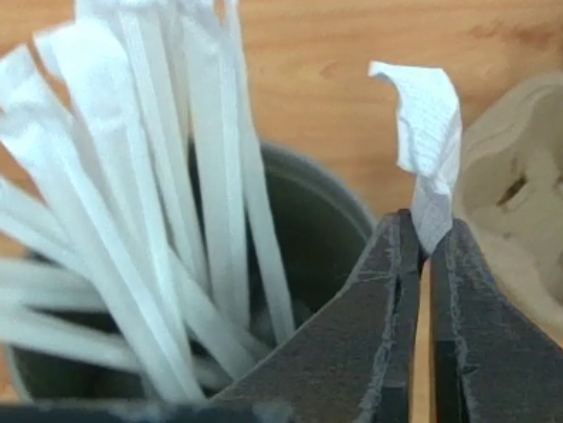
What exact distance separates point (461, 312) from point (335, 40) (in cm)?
38.7

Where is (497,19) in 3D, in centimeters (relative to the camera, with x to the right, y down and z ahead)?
(11.7, -10.4, 48.3)

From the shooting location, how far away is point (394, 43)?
475 millimetres

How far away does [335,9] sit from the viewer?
481mm

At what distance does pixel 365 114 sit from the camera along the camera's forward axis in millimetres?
460

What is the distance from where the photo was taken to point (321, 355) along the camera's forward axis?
91 mm

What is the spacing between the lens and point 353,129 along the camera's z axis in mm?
457

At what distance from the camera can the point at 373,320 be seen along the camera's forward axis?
100mm

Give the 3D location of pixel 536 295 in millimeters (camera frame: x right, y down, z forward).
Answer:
(103, 34, 365)

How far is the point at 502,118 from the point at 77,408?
373mm

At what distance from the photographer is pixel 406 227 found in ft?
0.448

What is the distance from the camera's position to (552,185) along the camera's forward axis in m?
0.427

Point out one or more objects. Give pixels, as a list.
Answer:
- white paper-wrapped straw [421, 122]

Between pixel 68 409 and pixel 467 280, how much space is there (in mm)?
82

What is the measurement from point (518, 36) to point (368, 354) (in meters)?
0.421
